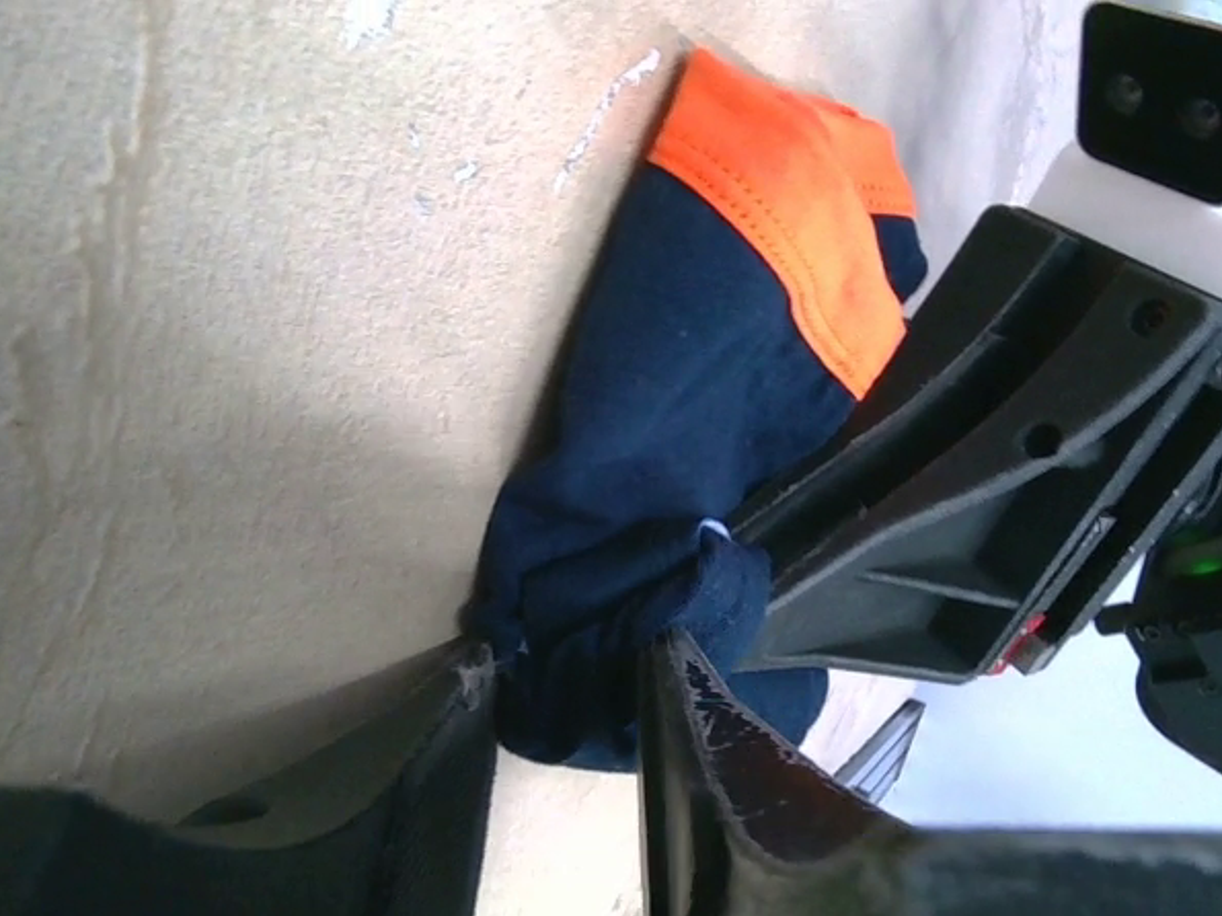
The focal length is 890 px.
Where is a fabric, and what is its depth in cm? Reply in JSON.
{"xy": [740, 325], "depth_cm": 14.8}
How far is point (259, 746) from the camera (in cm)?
11.2
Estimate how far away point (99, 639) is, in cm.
8.8
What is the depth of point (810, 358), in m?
0.168
